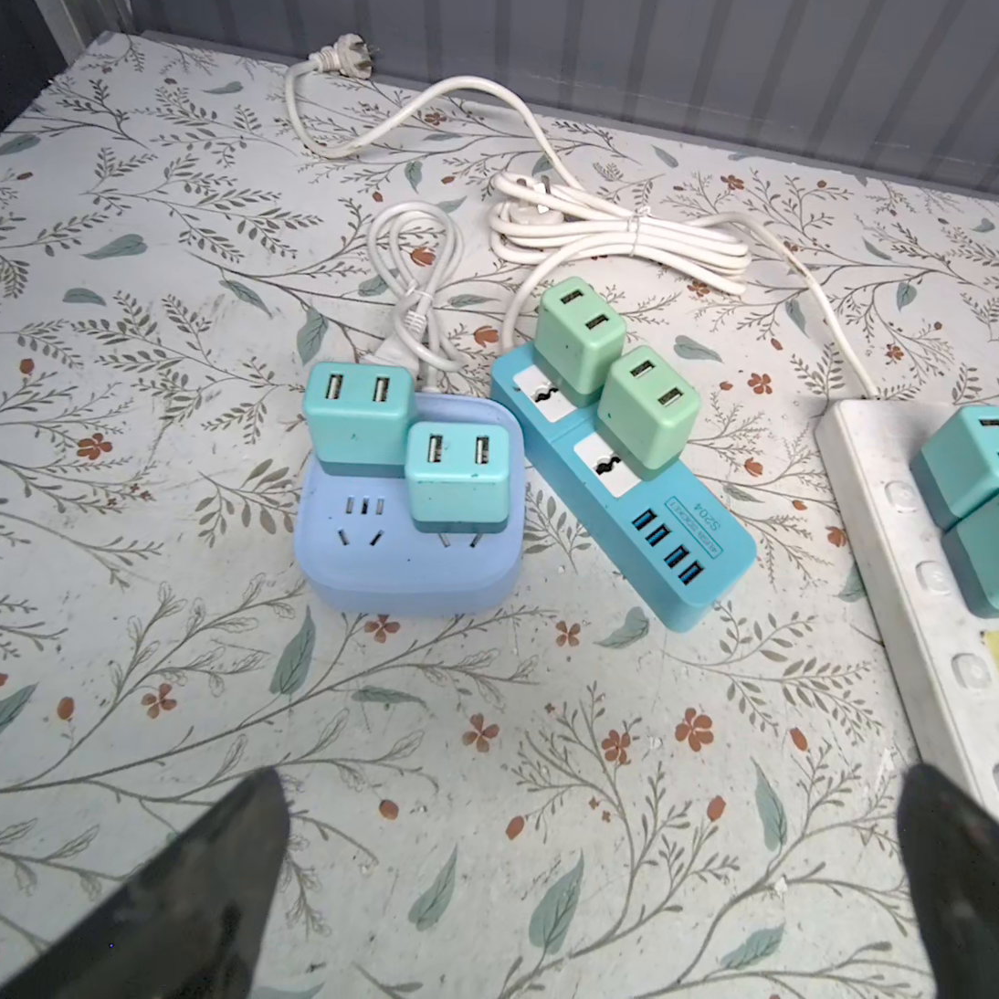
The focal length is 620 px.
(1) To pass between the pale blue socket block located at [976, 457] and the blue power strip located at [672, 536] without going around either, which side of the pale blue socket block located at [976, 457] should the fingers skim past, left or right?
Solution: Left
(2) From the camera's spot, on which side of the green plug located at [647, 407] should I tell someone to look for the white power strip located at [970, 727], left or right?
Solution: Right
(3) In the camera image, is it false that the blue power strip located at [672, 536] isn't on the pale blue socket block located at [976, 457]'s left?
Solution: Yes
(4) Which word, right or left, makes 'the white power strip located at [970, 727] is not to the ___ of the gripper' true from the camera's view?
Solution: Left
